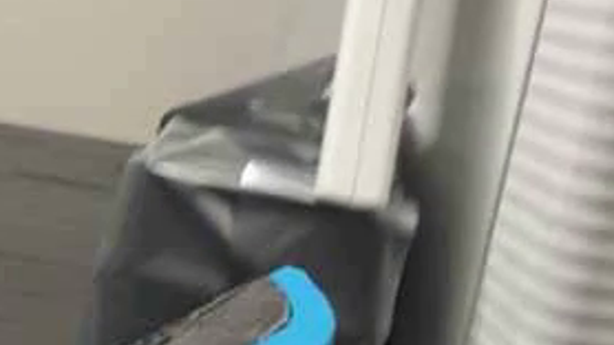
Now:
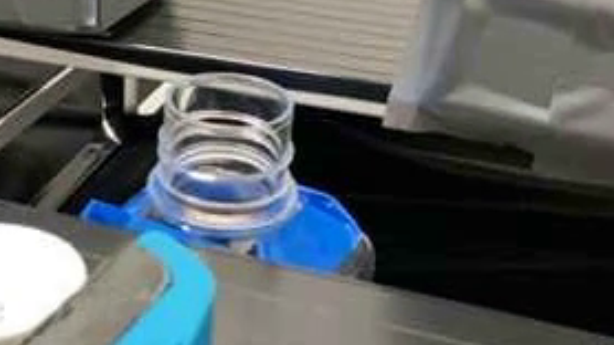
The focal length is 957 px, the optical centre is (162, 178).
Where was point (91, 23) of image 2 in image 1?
out of view
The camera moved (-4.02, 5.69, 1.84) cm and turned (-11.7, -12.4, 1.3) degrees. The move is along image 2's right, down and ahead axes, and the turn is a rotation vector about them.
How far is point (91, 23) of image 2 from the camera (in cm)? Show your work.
Match in image 1: out of view, so can't triangulate
Estimated depth ≈ 35.5 cm
